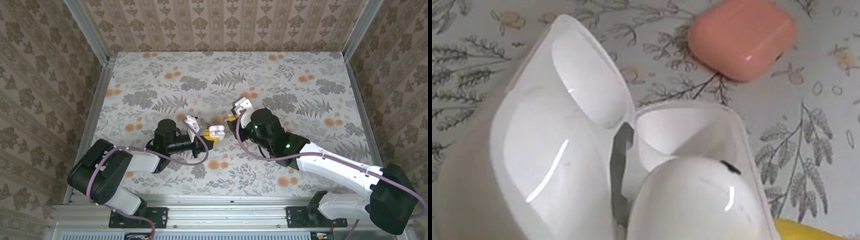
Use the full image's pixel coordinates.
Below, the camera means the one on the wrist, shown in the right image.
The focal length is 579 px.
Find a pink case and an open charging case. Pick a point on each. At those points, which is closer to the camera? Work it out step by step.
Pink case: at (740, 40), depth: about 29.1 cm
Open charging case: at (552, 186), depth: about 6.1 cm
Depths: 6.1 < 29.1
Closer: open charging case
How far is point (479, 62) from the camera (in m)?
0.267
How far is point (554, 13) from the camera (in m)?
0.305
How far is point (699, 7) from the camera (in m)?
0.337
